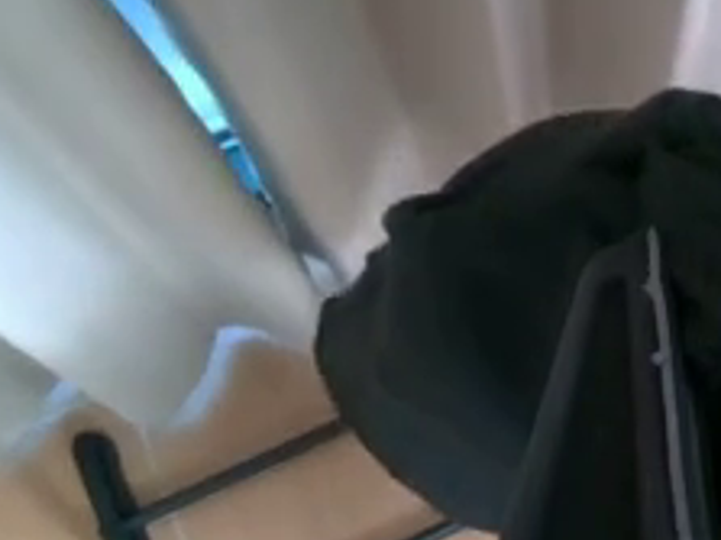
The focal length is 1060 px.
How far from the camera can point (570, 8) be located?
99.4 centimetres

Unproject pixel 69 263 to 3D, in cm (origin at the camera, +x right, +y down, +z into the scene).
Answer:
(-25.1, -0.4, 103.9)

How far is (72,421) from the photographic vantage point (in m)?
1.383

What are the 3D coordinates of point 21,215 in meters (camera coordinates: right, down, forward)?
(-0.265, -0.043, 0.949)

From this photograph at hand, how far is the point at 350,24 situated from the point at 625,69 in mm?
314

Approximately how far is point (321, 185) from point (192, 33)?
25.8 cm

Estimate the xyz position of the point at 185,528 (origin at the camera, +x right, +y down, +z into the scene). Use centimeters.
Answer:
(-19.6, 30.7, 131.9)

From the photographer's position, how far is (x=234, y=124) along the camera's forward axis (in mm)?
886

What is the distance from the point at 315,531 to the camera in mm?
1283

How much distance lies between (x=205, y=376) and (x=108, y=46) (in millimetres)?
672

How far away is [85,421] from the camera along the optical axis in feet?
4.534

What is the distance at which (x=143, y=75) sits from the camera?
80.9 cm

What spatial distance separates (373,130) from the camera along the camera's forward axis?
1033mm

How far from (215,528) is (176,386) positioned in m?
0.175

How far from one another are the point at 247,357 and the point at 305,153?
1.636 feet

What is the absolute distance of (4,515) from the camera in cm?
136.9

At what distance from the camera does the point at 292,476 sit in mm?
1314

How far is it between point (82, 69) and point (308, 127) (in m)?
0.196
